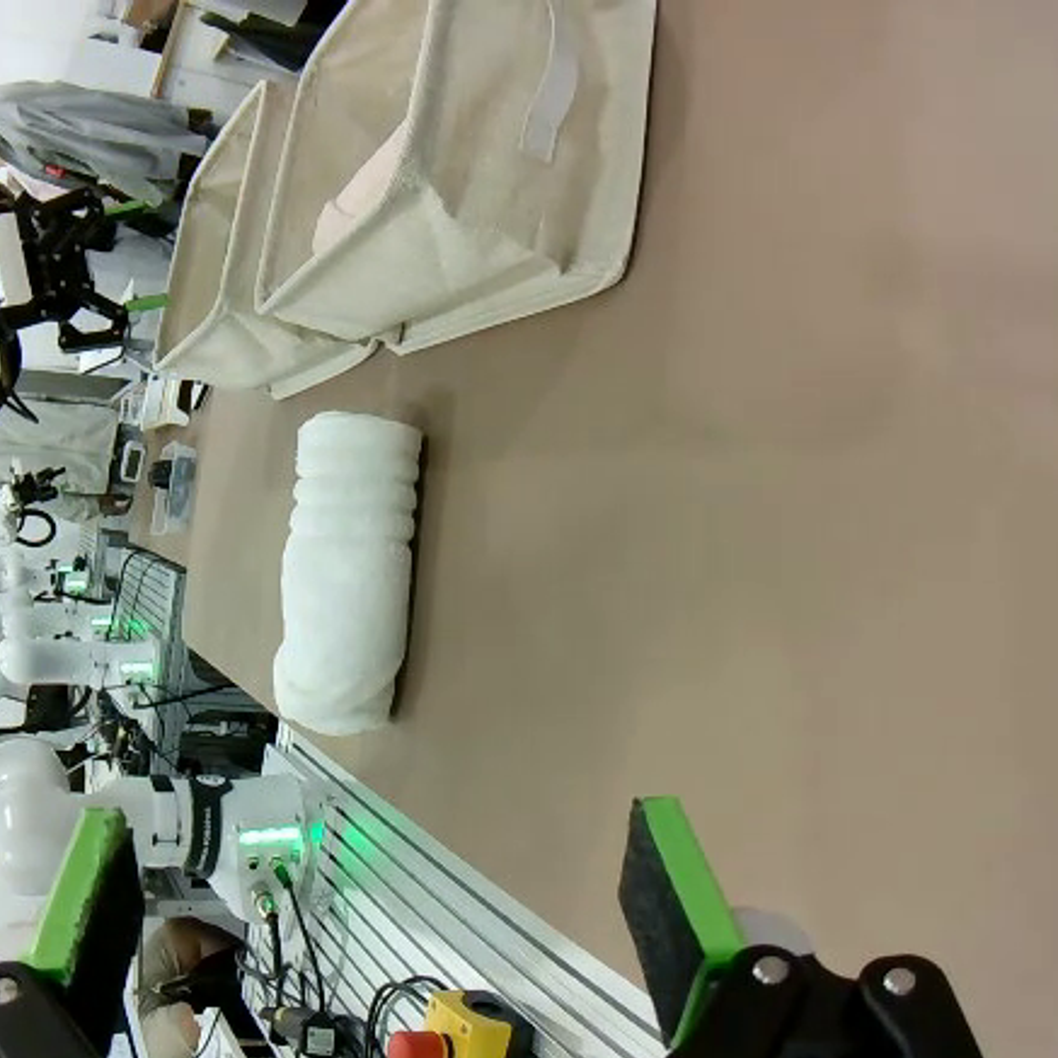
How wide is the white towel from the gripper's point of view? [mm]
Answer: 87
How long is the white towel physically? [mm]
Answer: 212
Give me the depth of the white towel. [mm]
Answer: 552
